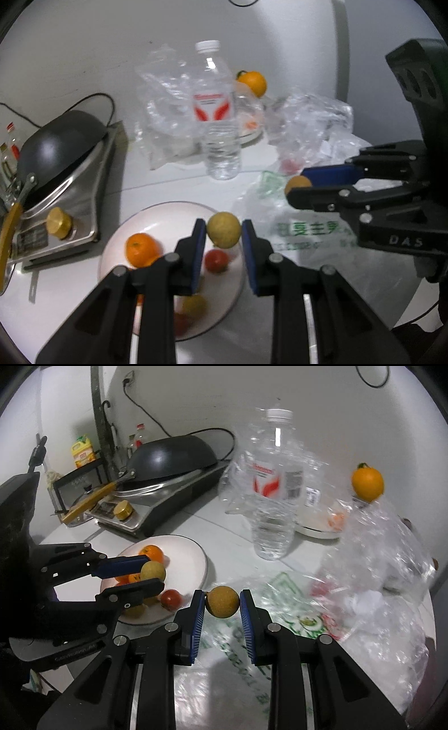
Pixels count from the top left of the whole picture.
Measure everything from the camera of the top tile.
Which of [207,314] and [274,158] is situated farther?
[274,158]

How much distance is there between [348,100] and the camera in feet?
1.553

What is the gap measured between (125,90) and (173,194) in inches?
15.54

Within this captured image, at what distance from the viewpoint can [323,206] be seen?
10.4 cm

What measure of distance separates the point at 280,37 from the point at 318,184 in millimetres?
641

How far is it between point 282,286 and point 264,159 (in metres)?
0.299

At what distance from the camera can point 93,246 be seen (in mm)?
213

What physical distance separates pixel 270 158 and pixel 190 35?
44.6 centimetres

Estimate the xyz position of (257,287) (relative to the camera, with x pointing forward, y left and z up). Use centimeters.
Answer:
(6.6, -1.5, -4.7)

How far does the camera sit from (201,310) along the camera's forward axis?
0.131m

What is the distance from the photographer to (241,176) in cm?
30.9

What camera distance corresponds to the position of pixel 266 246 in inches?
3.57

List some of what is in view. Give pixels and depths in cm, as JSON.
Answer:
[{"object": "orange fruit", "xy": [142, 250], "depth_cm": 16.4}, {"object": "yellowish round fruit", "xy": [224, 230], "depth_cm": 11.3}, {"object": "white plate", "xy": [167, 214], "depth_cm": 22.6}]

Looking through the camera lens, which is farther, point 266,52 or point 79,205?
point 266,52

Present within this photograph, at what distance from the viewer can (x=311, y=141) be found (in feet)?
0.840

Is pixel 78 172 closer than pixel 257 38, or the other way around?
pixel 78 172

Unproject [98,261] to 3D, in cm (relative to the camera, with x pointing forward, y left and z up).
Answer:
(19.3, 18.8, -11.9)

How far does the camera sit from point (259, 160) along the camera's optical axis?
0.341 meters
